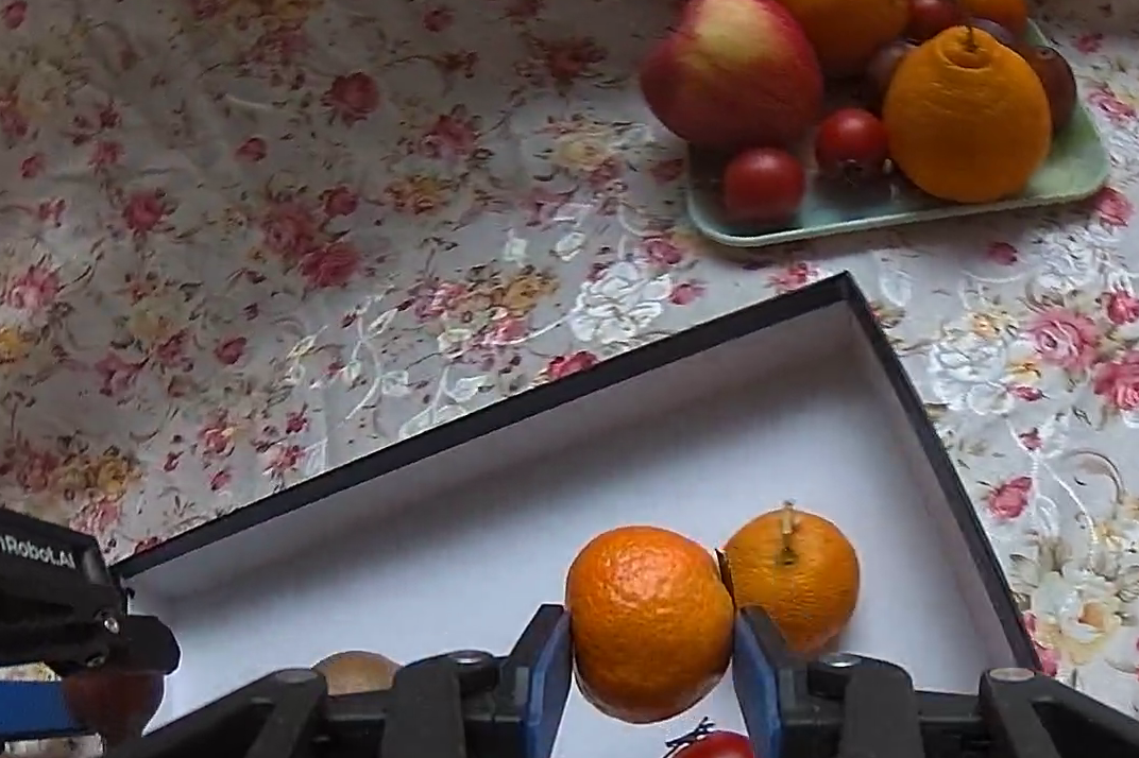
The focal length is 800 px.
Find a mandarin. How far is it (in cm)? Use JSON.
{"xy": [648, 603], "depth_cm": 12.7}
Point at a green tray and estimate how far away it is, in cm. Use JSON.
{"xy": [1073, 172], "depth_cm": 29.5}
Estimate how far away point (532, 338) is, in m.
0.329
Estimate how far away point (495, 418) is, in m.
0.262
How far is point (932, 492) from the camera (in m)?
0.226
